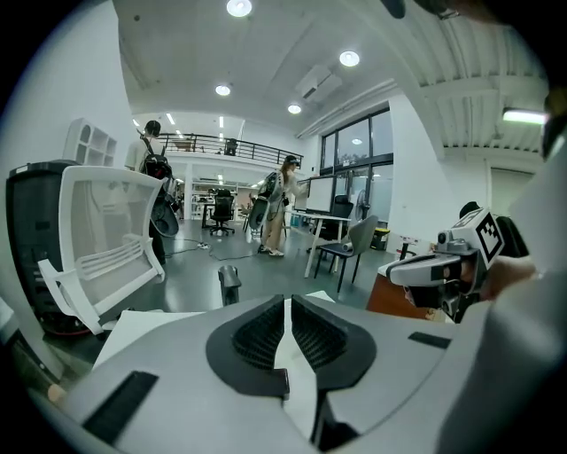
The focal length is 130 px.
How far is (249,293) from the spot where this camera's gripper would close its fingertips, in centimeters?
124.8

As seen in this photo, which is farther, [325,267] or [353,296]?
[325,267]

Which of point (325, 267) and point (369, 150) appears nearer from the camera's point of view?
point (325, 267)

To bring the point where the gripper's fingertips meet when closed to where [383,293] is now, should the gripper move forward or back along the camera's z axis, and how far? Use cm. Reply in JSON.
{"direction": "forward", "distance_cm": 62.3}

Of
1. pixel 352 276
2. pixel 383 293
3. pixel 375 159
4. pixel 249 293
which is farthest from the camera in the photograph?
pixel 375 159

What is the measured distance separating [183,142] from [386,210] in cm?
769.5

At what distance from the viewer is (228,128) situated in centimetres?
469.8

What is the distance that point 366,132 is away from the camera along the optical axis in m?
3.713

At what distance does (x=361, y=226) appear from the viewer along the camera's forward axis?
3.568 ft

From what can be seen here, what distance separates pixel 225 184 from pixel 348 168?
16.118ft

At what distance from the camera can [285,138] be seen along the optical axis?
5800 millimetres

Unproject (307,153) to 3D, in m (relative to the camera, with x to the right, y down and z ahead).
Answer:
(1.085, -3.682, 6.002)

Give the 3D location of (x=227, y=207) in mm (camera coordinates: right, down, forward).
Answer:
(-1513, -551, 3295)

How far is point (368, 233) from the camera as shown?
1.164m

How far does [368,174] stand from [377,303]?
4398 mm

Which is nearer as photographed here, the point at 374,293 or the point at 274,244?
the point at 374,293

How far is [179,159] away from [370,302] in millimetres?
6647

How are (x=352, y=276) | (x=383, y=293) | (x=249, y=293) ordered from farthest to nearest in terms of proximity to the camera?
(x=352, y=276) → (x=249, y=293) → (x=383, y=293)

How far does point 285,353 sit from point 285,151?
6967mm

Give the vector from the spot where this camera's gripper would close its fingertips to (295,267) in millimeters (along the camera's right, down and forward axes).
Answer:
(132, 492, 1757)

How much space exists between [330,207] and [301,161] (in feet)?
19.313

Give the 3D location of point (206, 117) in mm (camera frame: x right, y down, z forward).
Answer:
(-3203, -4553, 4051)

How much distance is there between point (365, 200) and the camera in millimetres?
3973

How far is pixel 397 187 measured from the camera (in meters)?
2.852

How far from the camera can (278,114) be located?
189.60 inches

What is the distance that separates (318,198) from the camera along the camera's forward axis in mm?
1547

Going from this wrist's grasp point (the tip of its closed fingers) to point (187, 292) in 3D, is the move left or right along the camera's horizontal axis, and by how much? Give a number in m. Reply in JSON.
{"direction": "left", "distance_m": 0.916}
